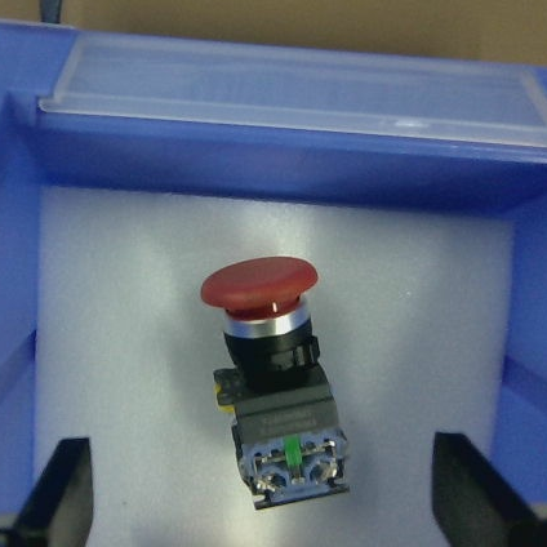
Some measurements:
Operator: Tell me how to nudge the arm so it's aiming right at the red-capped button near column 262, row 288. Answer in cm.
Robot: 0.3 centimetres to the right, 3.8 centimetres up
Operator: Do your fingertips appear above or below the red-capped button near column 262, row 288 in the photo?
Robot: below
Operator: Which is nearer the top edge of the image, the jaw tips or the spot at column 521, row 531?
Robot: the jaw tips
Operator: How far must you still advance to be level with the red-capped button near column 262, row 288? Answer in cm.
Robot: 3.3 centimetres
